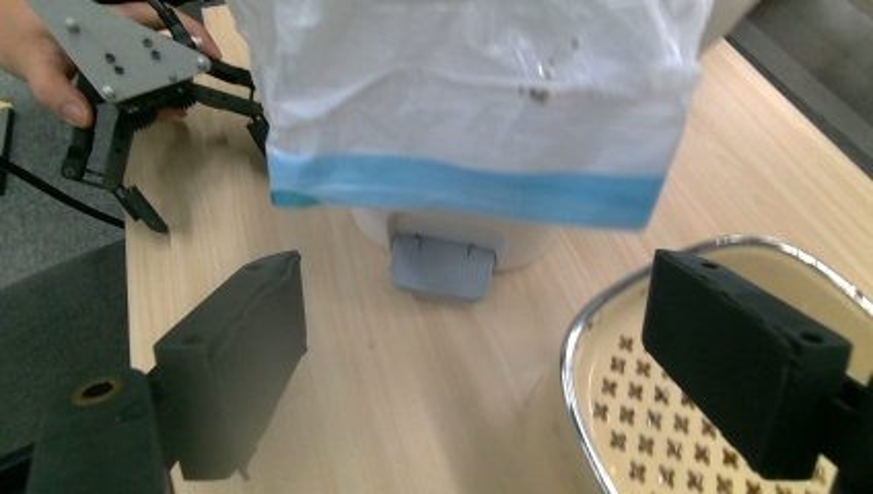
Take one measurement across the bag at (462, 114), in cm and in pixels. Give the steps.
True size ≈ 13.5 cm
Edges: (268, 114), (686, 114)
Apparent size = 686 - 268 = 418 px
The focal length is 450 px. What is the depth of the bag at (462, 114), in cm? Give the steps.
Depth = focal length · true size / apparent size = 450 · 13.5 / 418 = 14.5 cm
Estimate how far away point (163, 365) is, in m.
0.06
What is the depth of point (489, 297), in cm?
32.0
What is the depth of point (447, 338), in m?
0.30
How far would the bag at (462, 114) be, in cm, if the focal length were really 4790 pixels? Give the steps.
Depth = focal length · true size / apparent size = 4790 · 13.5 / 418 = 154.7 cm
